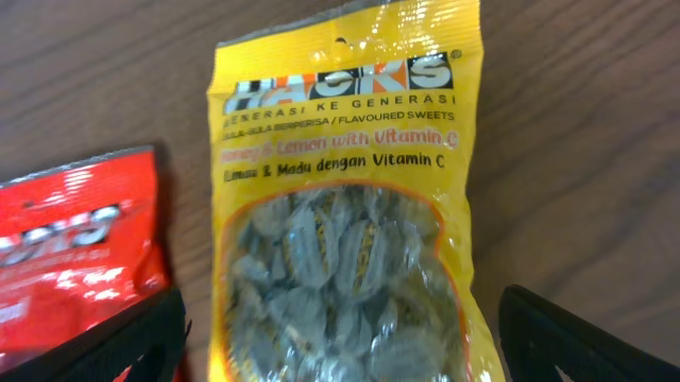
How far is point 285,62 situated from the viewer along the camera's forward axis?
0.470ft

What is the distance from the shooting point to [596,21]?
0.14 metres

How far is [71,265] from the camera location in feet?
0.45

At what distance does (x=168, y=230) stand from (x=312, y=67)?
10.0cm

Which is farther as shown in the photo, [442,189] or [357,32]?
[357,32]

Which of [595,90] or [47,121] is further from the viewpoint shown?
[47,121]

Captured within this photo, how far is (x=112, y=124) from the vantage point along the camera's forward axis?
177 mm

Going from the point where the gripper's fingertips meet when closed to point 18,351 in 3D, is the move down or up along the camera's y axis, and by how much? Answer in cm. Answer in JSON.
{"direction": "down", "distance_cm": 2.6}

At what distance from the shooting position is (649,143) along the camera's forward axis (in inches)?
5.04

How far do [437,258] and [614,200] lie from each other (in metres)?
0.08

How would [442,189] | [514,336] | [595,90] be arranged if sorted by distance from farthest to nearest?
1. [595,90]
2. [442,189]
3. [514,336]

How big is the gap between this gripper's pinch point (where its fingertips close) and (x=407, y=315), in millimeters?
26

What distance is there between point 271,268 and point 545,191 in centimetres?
10.7

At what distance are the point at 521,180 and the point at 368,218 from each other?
67 millimetres

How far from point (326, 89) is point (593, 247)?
11.5 centimetres

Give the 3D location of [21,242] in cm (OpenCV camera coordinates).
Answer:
(-13.5, 2.3, 14.6)

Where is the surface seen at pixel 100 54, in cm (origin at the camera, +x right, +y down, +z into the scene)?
(-12.9, -7.4, 18.7)

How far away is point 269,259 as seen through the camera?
118 mm

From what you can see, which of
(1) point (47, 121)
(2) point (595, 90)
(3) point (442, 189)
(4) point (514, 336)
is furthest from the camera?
(1) point (47, 121)

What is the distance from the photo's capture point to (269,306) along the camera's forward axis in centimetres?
11.6

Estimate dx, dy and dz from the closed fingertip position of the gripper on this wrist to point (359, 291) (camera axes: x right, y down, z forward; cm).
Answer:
(0.8, -0.2, 1.5)

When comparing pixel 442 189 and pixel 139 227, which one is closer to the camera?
pixel 442 189

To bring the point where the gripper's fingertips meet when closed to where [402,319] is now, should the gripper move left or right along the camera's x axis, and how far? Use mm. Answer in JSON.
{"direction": "right", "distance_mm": 21}

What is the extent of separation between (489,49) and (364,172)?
0.273 feet

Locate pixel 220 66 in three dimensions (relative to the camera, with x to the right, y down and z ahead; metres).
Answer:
(-0.053, -0.056, 0.156)

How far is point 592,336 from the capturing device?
0.07 m

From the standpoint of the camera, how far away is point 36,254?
0.466ft
